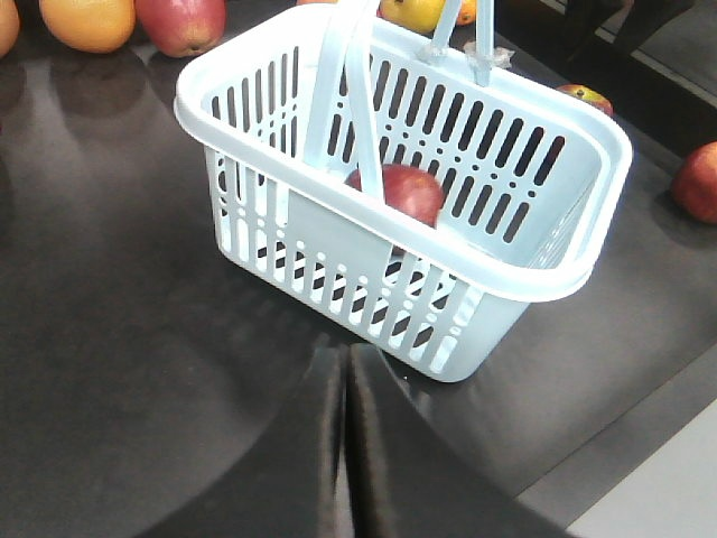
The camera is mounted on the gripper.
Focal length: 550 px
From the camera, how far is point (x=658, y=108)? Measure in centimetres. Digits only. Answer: 66.5
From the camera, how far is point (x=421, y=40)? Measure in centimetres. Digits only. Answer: 42.6
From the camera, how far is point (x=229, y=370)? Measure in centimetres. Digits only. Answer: 38.2
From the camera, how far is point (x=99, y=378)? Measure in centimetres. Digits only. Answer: 36.5
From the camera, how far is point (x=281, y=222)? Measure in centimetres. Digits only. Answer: 37.2
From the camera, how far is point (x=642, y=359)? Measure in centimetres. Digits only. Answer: 44.2
